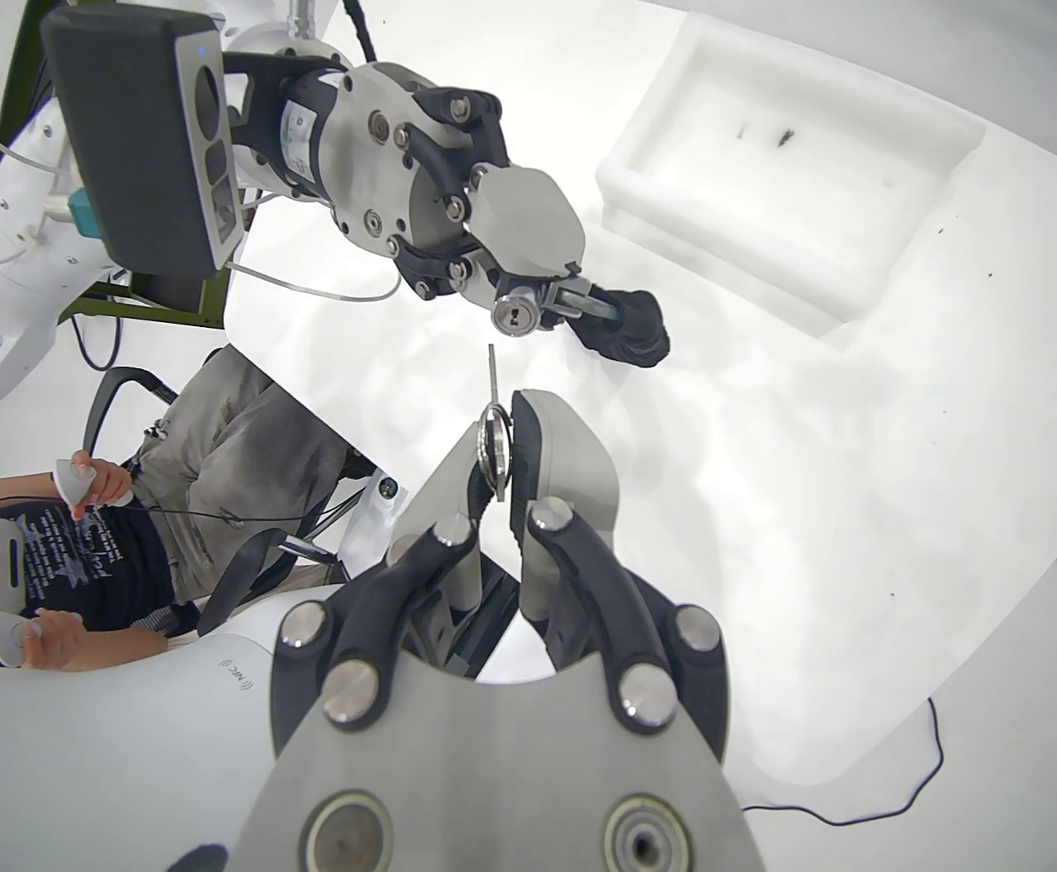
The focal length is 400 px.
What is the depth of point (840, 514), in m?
0.34
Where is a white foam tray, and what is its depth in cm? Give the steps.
Position in the image: (727, 248)
Edges: (721, 285), (839, 60)
Size in the image = √((839 − 721)² + (285 − 60)²) = 254 px
True size ≈ 20.1 cm
Depth = focal length × true size / size in the image = 400 × 20.1 / 254 = 31.7 cm
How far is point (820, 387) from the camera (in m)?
0.34
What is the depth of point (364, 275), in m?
0.52
